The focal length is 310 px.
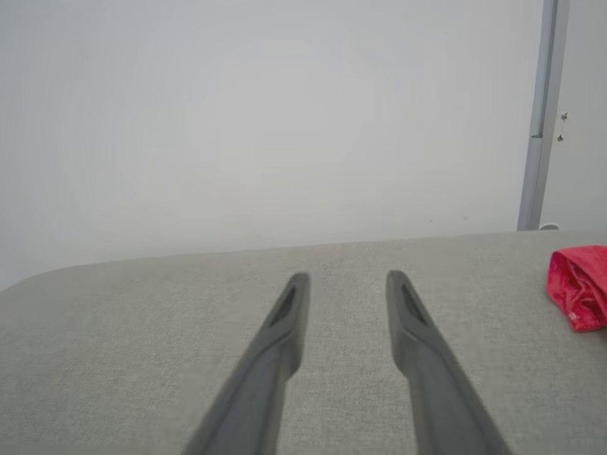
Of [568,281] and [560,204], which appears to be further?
[560,204]

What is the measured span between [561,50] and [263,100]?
0.516 meters

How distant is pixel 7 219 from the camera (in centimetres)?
77.6

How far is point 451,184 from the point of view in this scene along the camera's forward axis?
1.900 ft

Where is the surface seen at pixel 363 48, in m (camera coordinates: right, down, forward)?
(0.099, -0.296, 0.504)

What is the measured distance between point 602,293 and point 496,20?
1.453 feet

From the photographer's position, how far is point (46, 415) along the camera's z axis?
29.4 cm

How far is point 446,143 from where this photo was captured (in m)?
0.546

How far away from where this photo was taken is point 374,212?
636mm

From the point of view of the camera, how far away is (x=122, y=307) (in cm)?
42.5

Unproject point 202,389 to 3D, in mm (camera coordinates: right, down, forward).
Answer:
(-85, 138, 276)

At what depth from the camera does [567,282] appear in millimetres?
269

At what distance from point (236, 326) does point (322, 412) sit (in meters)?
0.138

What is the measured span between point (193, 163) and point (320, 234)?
29.5 cm

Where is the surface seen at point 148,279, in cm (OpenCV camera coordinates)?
(-22.5, 7.6, 48.8)

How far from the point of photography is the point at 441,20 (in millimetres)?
464

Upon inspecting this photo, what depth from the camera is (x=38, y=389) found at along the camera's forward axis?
12.78 inches

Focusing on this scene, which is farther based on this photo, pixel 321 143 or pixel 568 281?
pixel 321 143

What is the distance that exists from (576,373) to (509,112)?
1.491 ft

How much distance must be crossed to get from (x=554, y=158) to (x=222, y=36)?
0.652 m

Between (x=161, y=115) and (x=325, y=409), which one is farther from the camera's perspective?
(x=161, y=115)
